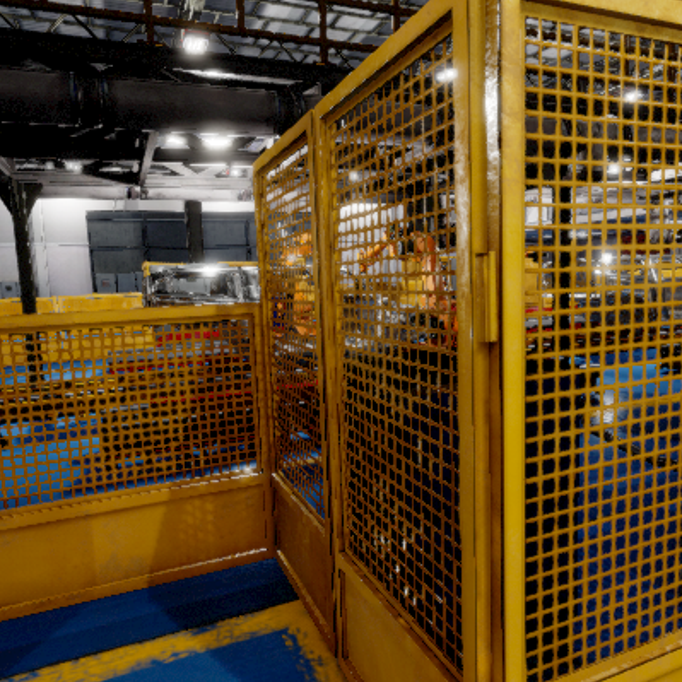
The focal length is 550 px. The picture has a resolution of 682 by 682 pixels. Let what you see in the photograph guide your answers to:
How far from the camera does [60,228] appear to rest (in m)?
28.4

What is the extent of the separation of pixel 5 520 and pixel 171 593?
90 cm

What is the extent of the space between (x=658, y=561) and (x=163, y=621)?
8.65 ft

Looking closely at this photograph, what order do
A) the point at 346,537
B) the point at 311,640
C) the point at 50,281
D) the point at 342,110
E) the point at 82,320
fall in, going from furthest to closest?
1. the point at 50,281
2. the point at 82,320
3. the point at 311,640
4. the point at 346,537
5. the point at 342,110

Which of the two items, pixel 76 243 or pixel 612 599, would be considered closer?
pixel 612 599

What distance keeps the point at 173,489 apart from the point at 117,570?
1.66 feet

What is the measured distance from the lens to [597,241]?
131 feet

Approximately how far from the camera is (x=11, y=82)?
16.3 ft

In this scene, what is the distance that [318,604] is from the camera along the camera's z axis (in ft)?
8.42

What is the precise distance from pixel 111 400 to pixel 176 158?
3.60m

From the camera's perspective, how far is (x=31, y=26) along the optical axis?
1571 centimetres

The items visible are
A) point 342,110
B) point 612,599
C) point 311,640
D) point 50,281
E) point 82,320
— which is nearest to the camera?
point 612,599

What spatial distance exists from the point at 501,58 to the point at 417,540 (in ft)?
5.00

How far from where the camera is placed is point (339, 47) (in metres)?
6.69

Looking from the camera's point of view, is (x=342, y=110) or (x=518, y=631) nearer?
(x=518, y=631)

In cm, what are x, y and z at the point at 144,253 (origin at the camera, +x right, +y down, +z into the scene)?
(-759, -335, 2106)

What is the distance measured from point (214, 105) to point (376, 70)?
4642mm

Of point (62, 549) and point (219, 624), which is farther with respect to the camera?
point (62, 549)

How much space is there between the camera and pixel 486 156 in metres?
1.22

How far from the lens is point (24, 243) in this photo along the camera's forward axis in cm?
896

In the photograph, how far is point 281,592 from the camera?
2848 mm

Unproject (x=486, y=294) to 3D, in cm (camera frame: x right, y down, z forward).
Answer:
(32, -10, 122)

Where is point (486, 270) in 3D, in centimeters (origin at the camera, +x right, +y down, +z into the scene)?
(32, -16, 121)
